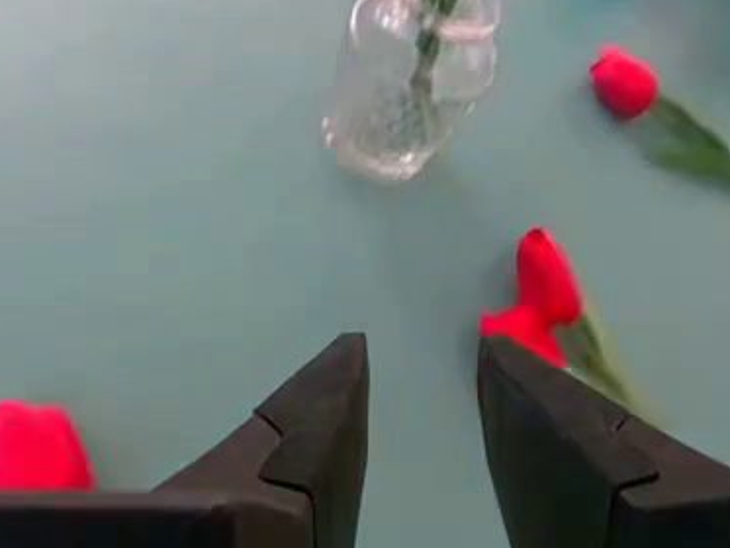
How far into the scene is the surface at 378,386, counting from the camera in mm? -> About 281 millimetres
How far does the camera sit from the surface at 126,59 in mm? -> About 317 millimetres
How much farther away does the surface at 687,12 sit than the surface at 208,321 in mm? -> About 220 millimetres
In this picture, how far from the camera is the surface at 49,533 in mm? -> About 36 millimetres
